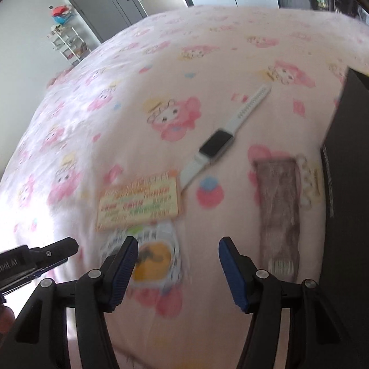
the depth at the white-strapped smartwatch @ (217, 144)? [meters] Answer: ~0.191 m
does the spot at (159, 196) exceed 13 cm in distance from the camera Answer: yes
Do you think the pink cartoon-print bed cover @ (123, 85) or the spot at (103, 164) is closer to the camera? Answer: the spot at (103, 164)
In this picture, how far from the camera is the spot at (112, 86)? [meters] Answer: ~0.337 m
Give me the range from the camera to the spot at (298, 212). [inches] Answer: ~5.2 in
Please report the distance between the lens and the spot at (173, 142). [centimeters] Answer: ~20.9 cm
